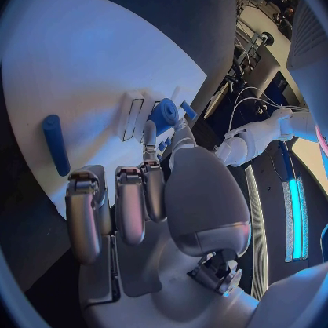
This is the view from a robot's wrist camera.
What distance separates the spot at [152, 79] from the camera? In inches, please. Use a full sentence.
The estimated depth of the spot at [152, 79] from the camera is 4.7 inches.
What distance separates the spot at [128, 133] from the camera? In inches, please. Use a full sentence.
The estimated depth of the spot at [128, 133] from the camera is 5.4 inches.
What distance separates the spot at [156, 66] from the camera? In inches, please. Use a full sentence.
The estimated depth of the spot at [156, 66] from the camera is 4.3 inches.
